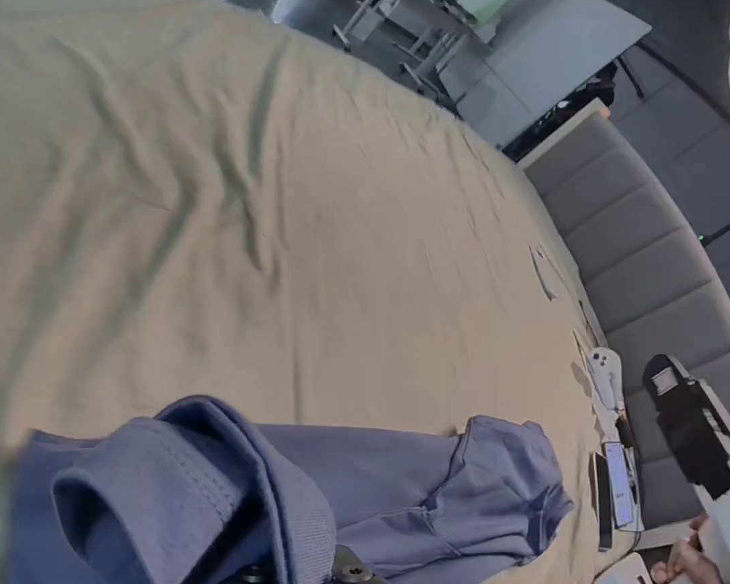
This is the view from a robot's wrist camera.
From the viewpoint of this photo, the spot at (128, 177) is 27cm away.
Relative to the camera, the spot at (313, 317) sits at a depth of 31cm.
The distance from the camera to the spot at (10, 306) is 17cm.
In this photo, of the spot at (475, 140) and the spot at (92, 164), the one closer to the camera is the spot at (92, 164).
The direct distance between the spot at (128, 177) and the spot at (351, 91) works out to 53cm.
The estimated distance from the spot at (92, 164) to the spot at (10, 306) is 15cm.
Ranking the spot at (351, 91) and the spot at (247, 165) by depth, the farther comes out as the spot at (351, 91).
